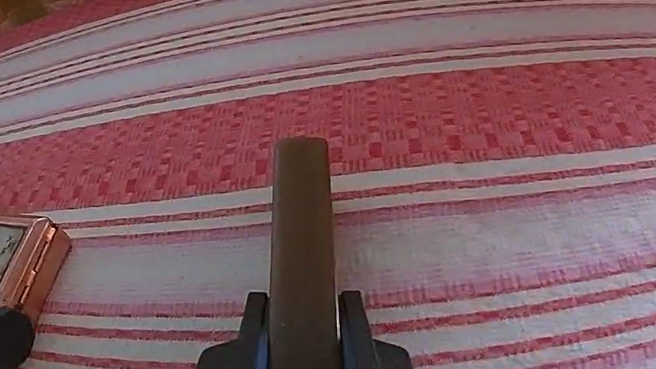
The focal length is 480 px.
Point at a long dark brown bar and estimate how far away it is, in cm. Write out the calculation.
Location: (303, 271)
Edges: (268, 319), (337, 319)
Size in pixels = 337 - 268 = 69 px
Actual size ≈ 1.5 cm
Distance from the camera = focal length · actual size / size in pixels = 480 · 1.5 / 69 = 10.4 cm
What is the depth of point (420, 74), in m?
0.188
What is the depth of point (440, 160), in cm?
15.8
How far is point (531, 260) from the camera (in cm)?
12.7
